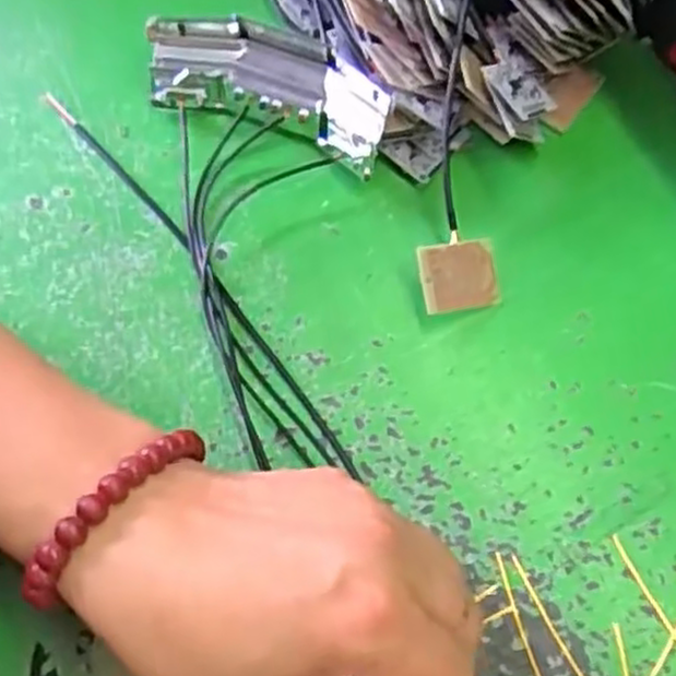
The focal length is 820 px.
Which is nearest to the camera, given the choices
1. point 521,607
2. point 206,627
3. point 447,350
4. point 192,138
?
point 206,627

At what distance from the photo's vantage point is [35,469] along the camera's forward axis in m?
0.223

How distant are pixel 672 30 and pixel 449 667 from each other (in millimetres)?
252

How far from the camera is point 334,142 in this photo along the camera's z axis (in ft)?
1.071

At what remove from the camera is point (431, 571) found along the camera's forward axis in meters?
0.230

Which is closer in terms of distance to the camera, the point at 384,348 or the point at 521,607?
the point at 521,607

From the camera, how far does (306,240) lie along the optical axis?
32.7cm

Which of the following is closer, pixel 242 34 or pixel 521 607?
pixel 521 607

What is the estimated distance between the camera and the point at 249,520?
223mm

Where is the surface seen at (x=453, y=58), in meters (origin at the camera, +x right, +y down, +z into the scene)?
(0.043, -0.103, 0.311)

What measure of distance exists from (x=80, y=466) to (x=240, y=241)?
129mm

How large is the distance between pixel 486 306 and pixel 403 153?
2.78 inches

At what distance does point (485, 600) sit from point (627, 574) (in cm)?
5.1

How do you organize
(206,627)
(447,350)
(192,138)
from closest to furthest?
(206,627) → (447,350) → (192,138)

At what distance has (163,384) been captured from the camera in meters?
0.307

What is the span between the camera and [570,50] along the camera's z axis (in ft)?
1.056

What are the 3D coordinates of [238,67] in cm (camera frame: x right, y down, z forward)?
(-3.9, -10.6, 33.6)

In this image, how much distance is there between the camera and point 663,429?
29.7 centimetres

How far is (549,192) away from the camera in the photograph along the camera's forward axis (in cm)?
33.4

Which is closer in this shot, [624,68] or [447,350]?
[447,350]

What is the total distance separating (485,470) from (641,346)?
7.9 cm

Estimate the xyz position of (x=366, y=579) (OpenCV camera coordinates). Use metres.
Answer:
(0.008, 0.064, 0.213)
